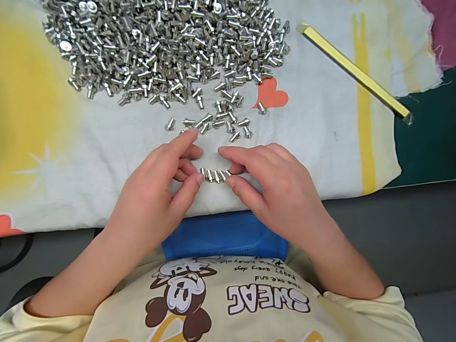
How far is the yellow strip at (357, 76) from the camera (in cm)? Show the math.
Edges: (298, 24), (412, 121)
Physical size ≈ 19.8 cm
Apparent size = sqrt((412 - 298)^2 + (121 - 24)^2) = 150 px
Focal length ≈ 210 px
Distance from the camera = focal length * physical size / apparent size = 210 * 19.8 / 150 = 27.7 cm
